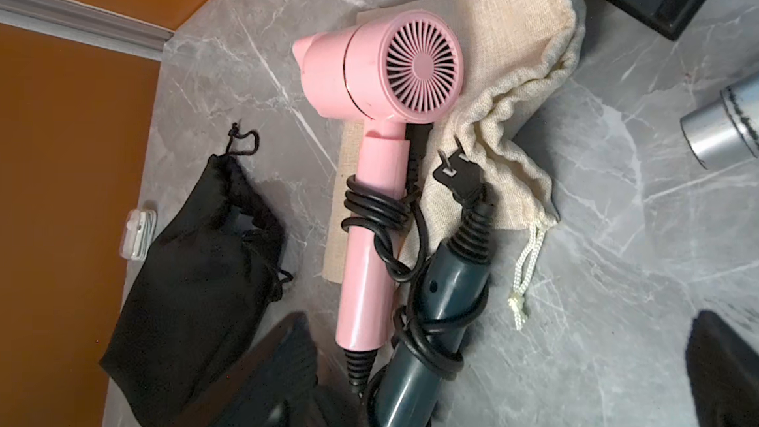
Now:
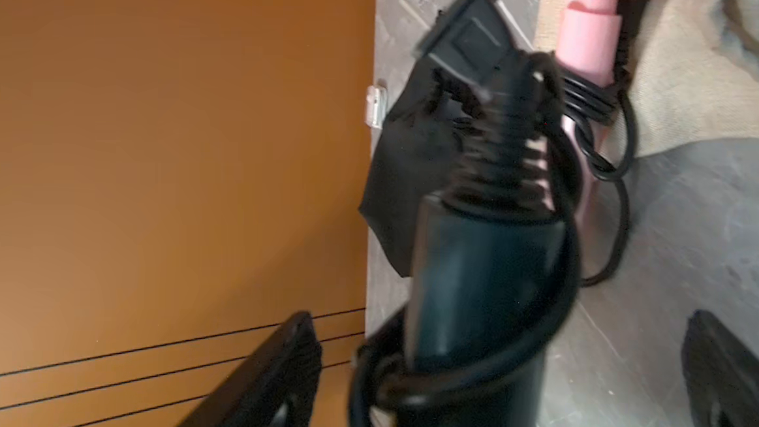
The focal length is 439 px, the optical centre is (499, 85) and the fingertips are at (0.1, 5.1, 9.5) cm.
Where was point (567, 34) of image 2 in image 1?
[365, 158]
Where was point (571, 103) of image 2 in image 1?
[371, 217]
